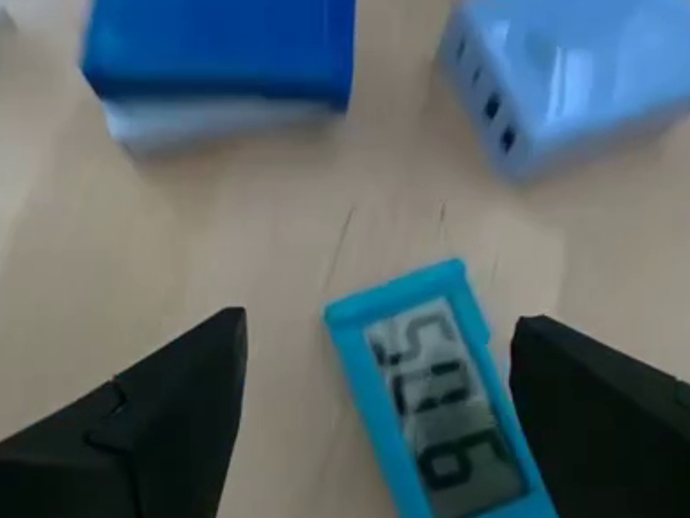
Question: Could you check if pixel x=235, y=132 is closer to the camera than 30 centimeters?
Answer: yes

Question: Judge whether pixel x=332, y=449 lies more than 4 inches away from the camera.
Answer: yes

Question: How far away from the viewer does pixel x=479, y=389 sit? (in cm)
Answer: 12.7 centimeters or so.

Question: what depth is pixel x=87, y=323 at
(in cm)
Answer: The depth is 13.9 centimeters.

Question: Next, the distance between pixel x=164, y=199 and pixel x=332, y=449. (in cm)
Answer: The distance is about 7.5 centimeters.

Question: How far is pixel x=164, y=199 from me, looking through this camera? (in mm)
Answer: Looks like 147 millimeters.

